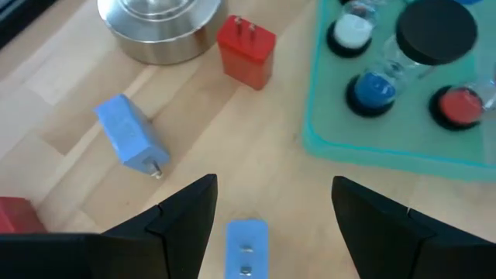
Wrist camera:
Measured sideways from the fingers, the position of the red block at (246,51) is 1.3 centimeters left.
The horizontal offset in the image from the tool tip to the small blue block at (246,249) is 1.2 centimeters left.
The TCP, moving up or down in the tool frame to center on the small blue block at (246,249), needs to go 6.4 centimeters down.
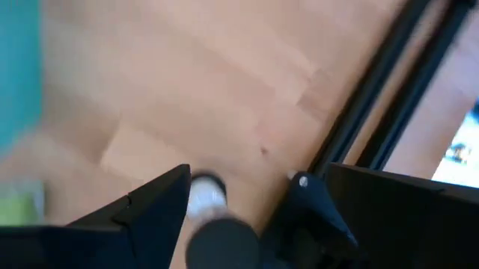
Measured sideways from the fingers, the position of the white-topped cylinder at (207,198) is 3.7 centimeters left.
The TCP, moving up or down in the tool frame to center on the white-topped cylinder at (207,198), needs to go 6.7 centimeters down.
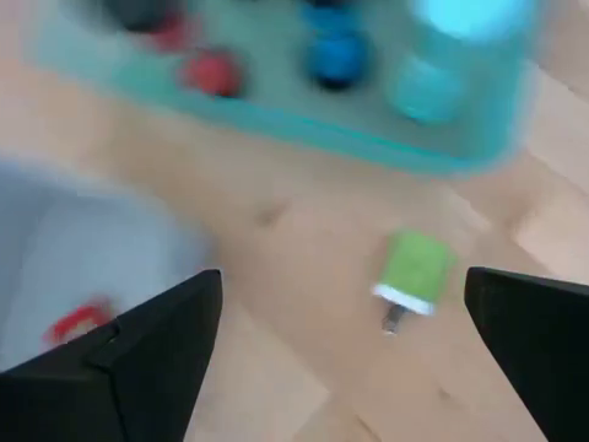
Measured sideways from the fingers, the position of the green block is 4.4 centimeters right.
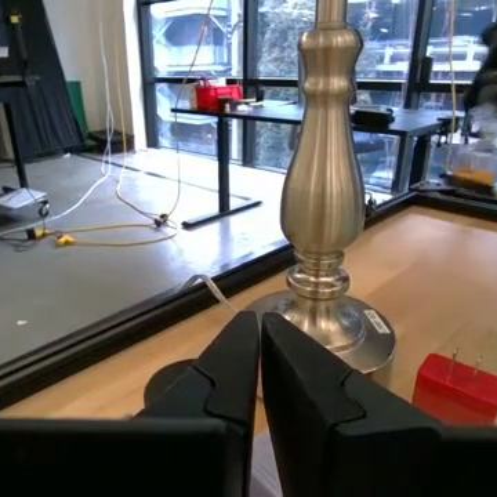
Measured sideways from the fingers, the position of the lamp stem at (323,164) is 6.1 centimeters right.
